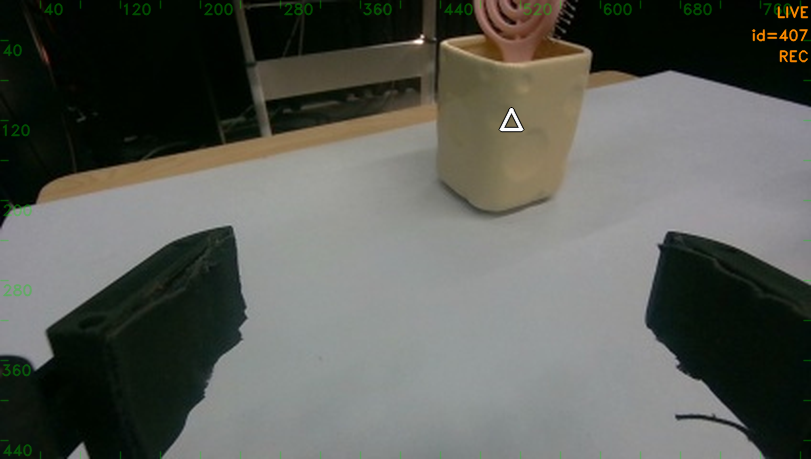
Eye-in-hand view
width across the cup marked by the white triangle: 3.9 inches.
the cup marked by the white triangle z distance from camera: 10.4 inches.
